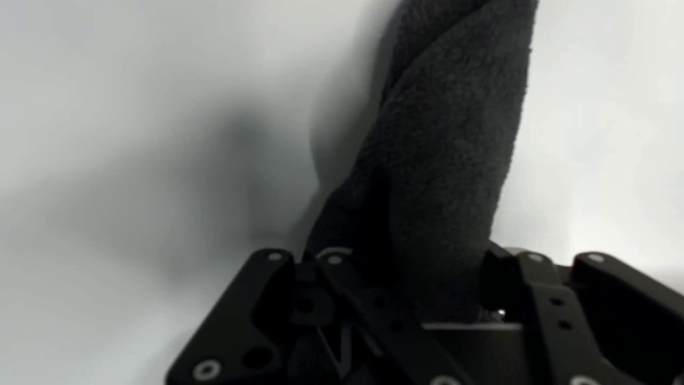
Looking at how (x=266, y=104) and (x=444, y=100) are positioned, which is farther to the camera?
(x=266, y=104)

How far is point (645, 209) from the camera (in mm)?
178

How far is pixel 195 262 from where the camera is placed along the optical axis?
6.80 inches

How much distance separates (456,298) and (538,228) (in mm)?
67

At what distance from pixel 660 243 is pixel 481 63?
135mm

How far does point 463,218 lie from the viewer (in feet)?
0.43

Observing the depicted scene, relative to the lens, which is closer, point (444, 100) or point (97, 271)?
point (444, 100)

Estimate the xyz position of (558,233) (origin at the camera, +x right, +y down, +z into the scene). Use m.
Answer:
(0.097, 0.018, 0.178)

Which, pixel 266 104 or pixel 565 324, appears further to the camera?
pixel 266 104

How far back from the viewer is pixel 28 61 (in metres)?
0.16

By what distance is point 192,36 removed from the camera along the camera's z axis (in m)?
0.16

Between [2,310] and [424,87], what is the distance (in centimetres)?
20.1

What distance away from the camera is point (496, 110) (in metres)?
0.12

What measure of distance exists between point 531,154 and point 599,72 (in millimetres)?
44

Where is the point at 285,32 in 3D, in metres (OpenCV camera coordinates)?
(-0.024, -0.066, 0.160)

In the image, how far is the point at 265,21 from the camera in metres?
0.16

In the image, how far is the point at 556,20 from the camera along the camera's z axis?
0.536ft

